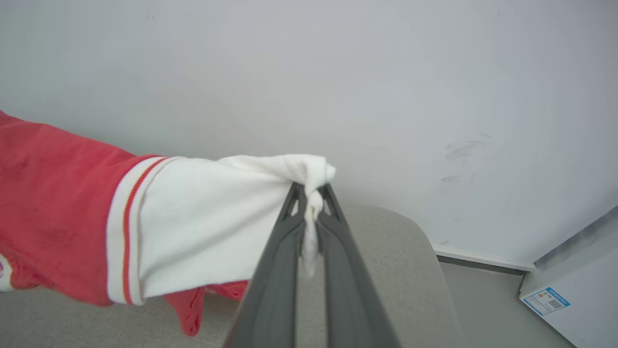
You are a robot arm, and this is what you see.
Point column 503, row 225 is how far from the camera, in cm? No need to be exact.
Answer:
It's roughly 72 centimetres from the lens.
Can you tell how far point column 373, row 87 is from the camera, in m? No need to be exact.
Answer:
Close to 0.50 metres.
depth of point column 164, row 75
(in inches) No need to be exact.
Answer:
Looks like 20 inches.
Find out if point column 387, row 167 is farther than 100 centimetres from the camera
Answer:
No.
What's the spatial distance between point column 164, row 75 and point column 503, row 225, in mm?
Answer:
Roughly 1029 millimetres.
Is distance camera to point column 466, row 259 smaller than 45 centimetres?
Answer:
No.
